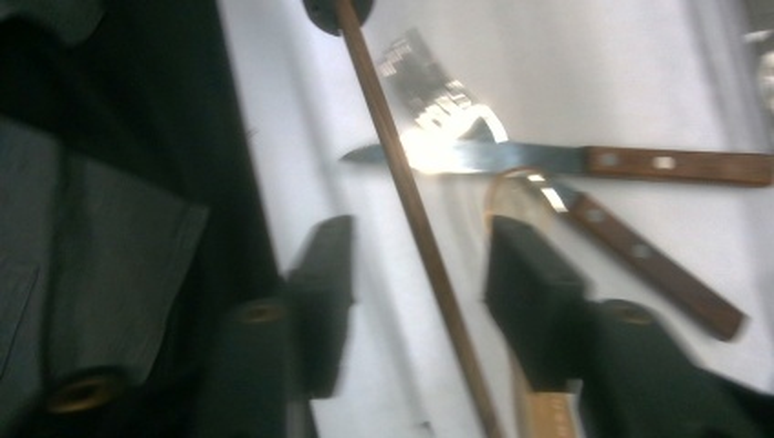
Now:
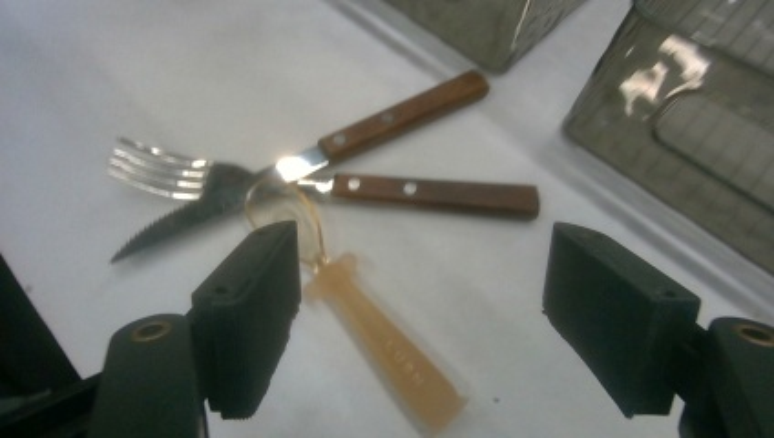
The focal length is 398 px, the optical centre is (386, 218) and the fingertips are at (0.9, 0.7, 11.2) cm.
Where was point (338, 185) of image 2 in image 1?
[579, 206]
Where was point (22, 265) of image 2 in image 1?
[255, 101]
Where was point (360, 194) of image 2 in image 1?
[592, 226]
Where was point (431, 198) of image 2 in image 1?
[652, 271]
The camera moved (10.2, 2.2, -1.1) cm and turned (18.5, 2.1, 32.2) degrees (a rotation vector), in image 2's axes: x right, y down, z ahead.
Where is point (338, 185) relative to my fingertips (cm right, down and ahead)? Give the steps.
Match in image 1: (579, 206)
Lens distortion: small
Corrected for the turn = (579, 206) rotated by (-18.5, -2.1, -32.2) degrees = (561, 232)
Shift in x = 561 - 338 = 223 px
Pixels from centre = 561 - 386 = 175 px
Depth = (focal length * move right - pixels from centre * move ahead) / shift = (398 * 10.2 - 175 * (-1.1)) / 223 = (4059.6 - (-192.5)) / 223 = 4252.1 / 223 = 19.1 cm
Right of the camera = (x - centre x) * depth / focal length = (338 - 386) * 19.1 / 398 = -2.3 cm
Down from the camera = (y - centre y) * depth / focal length = (185 - 218) * 19.1 / 398 = -1.6 cm
From the fingertips = (right, down, depth) - fingertips = (-2.3, -1.6, 19.1) - (0.9, 0.7, 11.2) = (-3.2, -2.3, 7.9) cm
Between the fingers? no
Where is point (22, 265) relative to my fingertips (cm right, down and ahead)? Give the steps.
Match in image 1: (255, 101)
Lens distortion: small
Corrected for the turn = (255, 101) rotated by (-18.5, -2.1, -32.2) degrees = (234, 317)
Shift in x = 234 - 22 = 212 px
Pixels from centre = 234 - 386 = -152 px
Depth = (focal length * move right - pixels from centre * move ahead) / shift = (398 * 10.2 - (-152) * (-1.1)) / 212 = (4059.6 - 167.2) / 212 = 3892.4 / 212 = 18.4 cm
Right of the camera ~ -17.0 cm
Down from the camera ~ 2.2 cm
From the fingertips = (right, down, depth) - fingertips = (-17.0, 2.2, 18.4) - (0.9, 0.7, 11.2) = (-17.9, 1.5, 7.2) cm
Between the fingers? no
